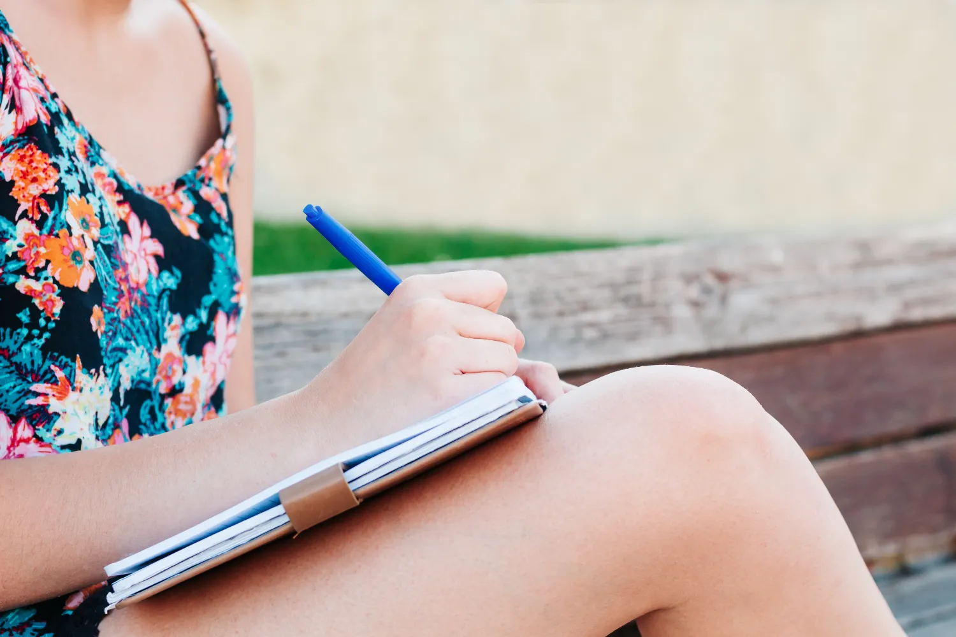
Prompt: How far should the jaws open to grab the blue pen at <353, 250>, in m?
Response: 0.012

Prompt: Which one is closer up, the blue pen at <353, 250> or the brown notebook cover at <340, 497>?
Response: brown notebook cover

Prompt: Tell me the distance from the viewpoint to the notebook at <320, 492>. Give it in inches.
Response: 19.8

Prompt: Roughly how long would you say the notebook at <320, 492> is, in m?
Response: 0.205

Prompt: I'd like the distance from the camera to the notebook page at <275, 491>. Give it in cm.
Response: 51.0

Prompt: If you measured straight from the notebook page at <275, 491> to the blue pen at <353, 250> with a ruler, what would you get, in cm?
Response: 17.4

